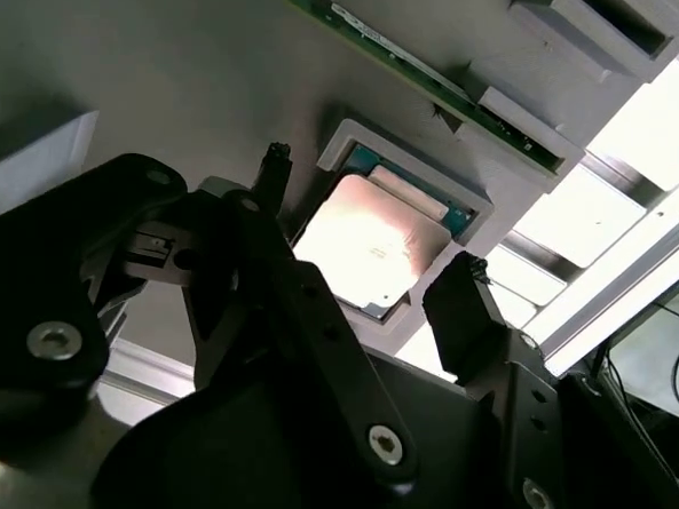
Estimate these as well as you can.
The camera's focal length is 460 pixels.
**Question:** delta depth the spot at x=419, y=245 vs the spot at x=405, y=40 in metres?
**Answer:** Approx. 0.021 m

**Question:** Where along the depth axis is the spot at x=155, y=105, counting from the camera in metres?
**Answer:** Approx. 0.142 m

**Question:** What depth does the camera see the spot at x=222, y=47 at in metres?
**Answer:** Approx. 0.133 m

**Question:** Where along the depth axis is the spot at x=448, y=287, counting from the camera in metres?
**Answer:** Approx. 0.141 m

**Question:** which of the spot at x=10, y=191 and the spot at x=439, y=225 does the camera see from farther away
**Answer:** The spot at x=439, y=225

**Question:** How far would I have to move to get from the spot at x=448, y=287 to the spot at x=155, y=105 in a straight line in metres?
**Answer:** Approx. 0.108 m

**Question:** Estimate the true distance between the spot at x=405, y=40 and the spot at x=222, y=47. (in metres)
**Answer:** Approx. 0.054 m

